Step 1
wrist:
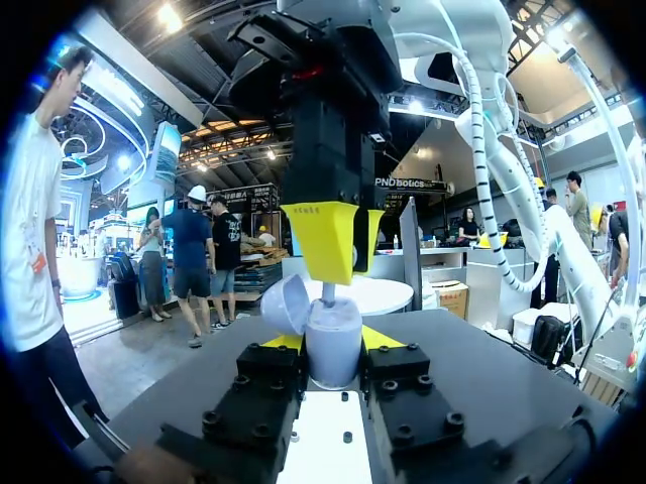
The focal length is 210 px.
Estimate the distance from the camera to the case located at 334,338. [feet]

0.3

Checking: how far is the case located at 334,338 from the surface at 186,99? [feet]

14.8

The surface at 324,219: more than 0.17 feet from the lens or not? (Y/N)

Y.

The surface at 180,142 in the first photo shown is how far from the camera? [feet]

9.0

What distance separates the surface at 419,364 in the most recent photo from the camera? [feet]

0.2

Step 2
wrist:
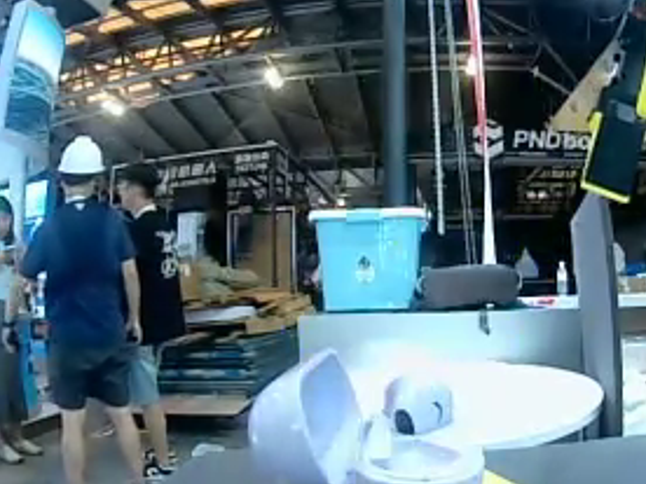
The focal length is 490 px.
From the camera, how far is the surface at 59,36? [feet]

10.8

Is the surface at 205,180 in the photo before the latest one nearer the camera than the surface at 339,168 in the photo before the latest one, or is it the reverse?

surface at 339,168 in the photo before the latest one

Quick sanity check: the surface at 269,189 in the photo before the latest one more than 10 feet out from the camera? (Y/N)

Y.

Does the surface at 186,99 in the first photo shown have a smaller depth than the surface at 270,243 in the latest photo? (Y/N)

Y.

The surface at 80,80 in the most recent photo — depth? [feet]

18.5

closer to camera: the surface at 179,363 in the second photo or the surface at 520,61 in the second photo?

surface at 179,363 in the second photo

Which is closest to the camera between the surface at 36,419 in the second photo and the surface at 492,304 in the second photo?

surface at 492,304 in the second photo

